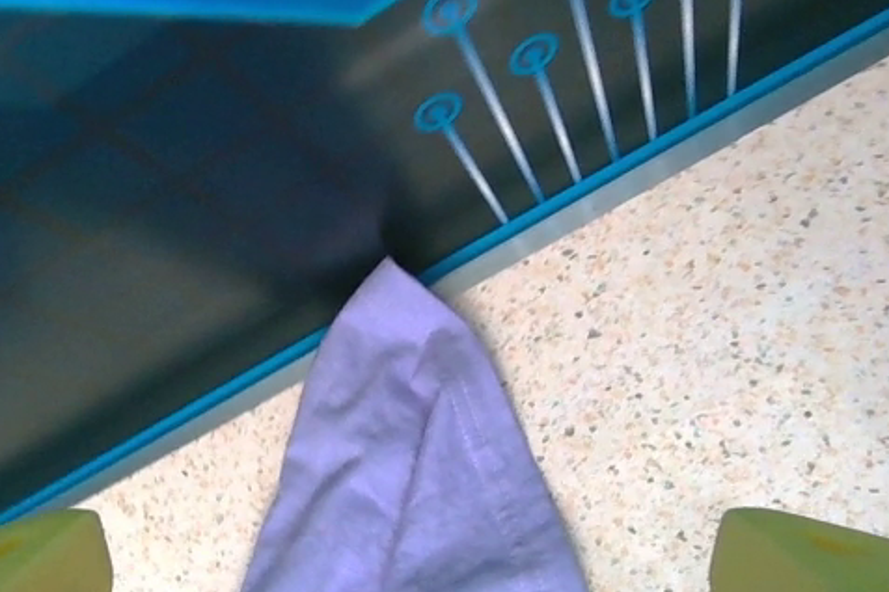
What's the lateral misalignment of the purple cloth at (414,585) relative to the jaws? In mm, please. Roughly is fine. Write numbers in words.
five millimetres to the right
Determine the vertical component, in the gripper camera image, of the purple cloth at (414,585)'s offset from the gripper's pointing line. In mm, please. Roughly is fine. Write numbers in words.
one hundred sixty-three millimetres down
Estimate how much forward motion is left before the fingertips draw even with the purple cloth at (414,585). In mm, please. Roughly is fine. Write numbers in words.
one hundred thirty-four millimetres
